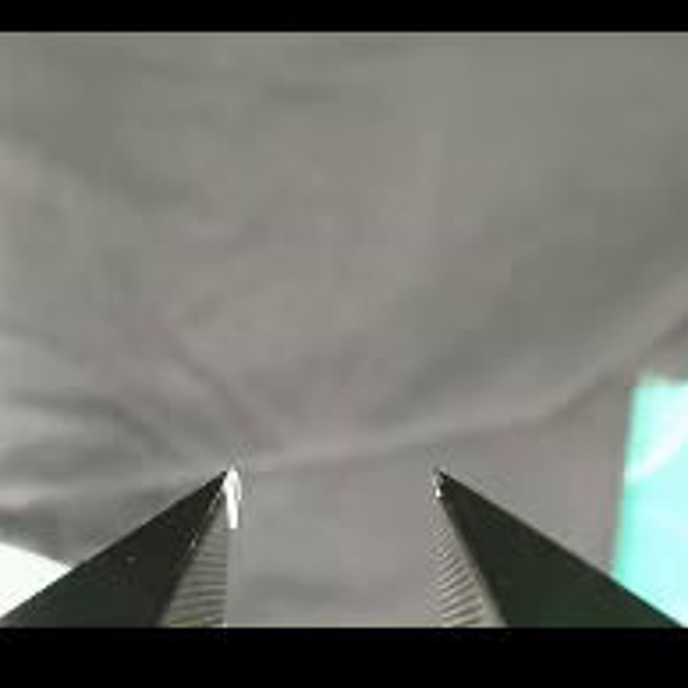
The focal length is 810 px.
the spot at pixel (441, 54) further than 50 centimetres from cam Nope
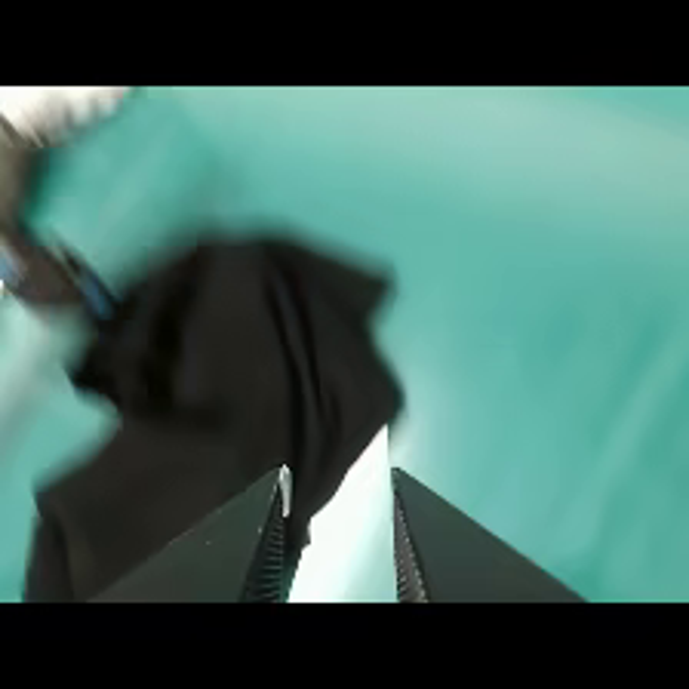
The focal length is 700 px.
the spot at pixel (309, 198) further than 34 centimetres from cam Yep
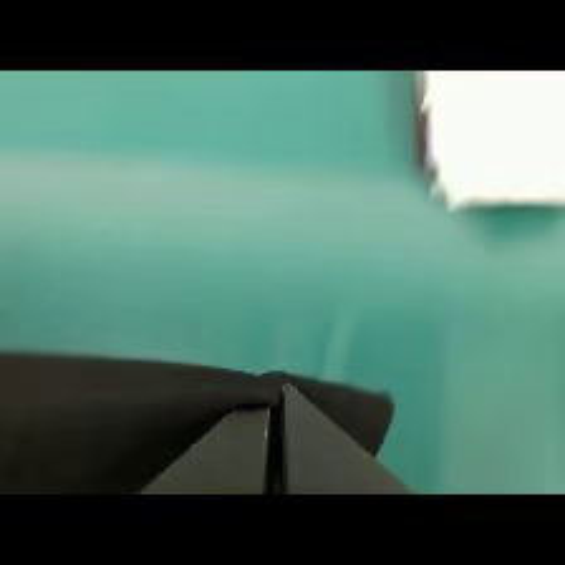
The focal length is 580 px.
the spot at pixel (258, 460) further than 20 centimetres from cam Nope
